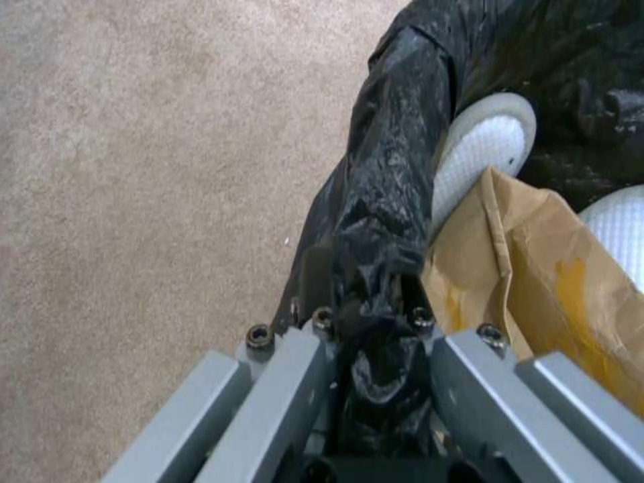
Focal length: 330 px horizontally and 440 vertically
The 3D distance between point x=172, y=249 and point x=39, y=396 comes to 152 millimeters.
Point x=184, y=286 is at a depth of 362 millimeters.
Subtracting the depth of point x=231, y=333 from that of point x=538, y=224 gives -185 millimeters.
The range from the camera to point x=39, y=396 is 296 millimeters.
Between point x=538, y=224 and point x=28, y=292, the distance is 433 millimeters.
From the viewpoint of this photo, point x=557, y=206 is 174 millimeters away.
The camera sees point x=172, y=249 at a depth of 373 millimeters.
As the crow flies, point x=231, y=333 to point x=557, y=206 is 304 millimeters.
